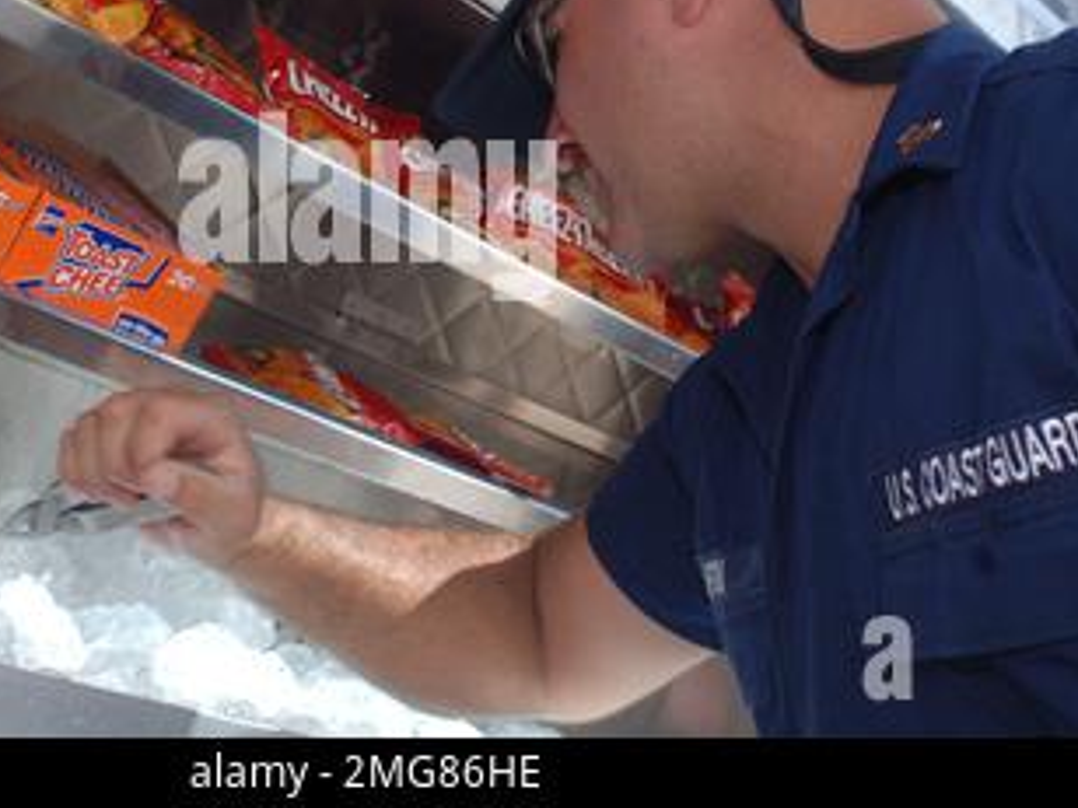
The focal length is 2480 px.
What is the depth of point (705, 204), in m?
1.150
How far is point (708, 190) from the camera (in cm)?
114.4
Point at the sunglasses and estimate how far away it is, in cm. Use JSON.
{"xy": [551, 5], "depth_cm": 120.7}
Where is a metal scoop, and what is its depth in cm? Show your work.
Position in the image: (78, 515)
Opposite edges: (1, 522), (173, 512)
Size in pixels = sqrt((173 - 1)^2 + (522 - 512)^2) = 172 px
Physical size: about 9.1 cm
Distance = focal length * physical size / size in pixels = 2480 * 9.1 / 172 = 131.2 cm
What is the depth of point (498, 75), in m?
1.258
